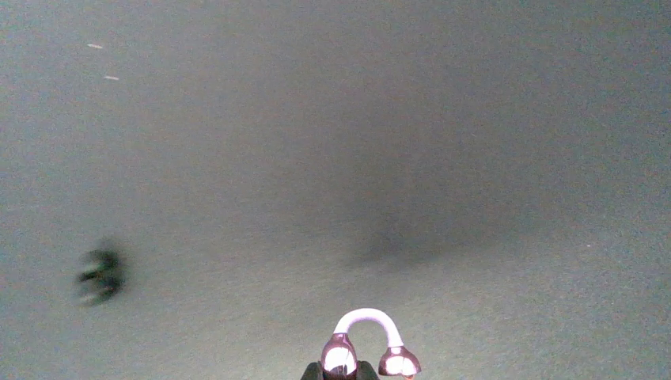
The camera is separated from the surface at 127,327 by 6.7 in.
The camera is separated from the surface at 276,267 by 6.3 in.
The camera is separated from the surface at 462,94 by 6.1 in.
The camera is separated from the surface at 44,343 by 6.9 in.
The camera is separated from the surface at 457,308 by 5.6 in.
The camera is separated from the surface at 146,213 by 6.9 in.
